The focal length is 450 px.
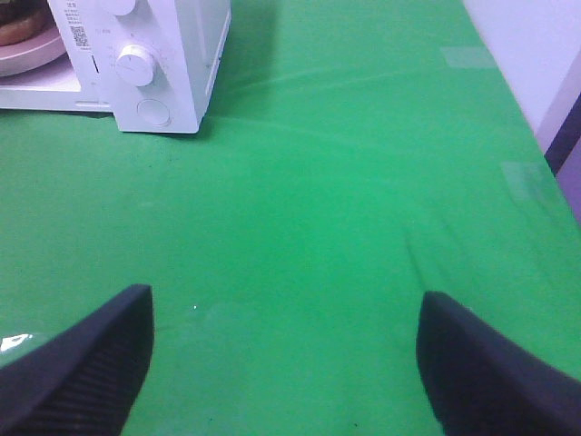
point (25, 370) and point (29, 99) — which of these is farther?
point (29, 99)

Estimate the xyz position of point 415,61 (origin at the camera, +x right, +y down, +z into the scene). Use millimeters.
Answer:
(180, -203, 660)

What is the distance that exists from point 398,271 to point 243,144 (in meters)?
0.235

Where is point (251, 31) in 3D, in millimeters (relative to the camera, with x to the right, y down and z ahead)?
(-63, -267, 715)

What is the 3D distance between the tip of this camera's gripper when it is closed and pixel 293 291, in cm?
29.1

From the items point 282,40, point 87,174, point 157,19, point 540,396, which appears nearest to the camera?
point 540,396

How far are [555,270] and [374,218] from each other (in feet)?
0.556

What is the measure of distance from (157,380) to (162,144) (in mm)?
277

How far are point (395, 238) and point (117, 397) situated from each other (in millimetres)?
378

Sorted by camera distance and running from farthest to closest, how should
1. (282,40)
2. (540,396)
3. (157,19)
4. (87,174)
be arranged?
(282,40) → (87,174) → (157,19) → (540,396)

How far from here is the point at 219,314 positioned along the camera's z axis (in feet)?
1.287

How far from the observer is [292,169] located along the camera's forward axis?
0.511 meters

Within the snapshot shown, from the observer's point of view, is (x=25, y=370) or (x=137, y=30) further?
(x=137, y=30)

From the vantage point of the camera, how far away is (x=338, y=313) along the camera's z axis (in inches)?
15.45

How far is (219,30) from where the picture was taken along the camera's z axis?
0.629 metres

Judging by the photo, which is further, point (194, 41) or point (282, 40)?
point (282, 40)

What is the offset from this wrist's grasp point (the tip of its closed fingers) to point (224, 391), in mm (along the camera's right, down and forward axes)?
(-51, 114, 230)

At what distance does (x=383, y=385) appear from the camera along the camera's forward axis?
35.3 centimetres

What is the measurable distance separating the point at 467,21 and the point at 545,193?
1.236 feet

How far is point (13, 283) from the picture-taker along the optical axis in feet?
1.351

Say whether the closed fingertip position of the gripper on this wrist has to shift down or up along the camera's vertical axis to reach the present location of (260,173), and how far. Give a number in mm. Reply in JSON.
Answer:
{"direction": "up", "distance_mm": 64}

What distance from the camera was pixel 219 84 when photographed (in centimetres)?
61.8

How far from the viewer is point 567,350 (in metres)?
0.371

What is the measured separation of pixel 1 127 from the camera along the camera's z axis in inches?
21.78

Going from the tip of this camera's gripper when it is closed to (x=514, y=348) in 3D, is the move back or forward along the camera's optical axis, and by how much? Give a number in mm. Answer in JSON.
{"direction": "back", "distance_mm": 31}

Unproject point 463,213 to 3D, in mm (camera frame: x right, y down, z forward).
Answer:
(177, 11, 470)

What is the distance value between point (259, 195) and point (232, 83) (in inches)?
8.36
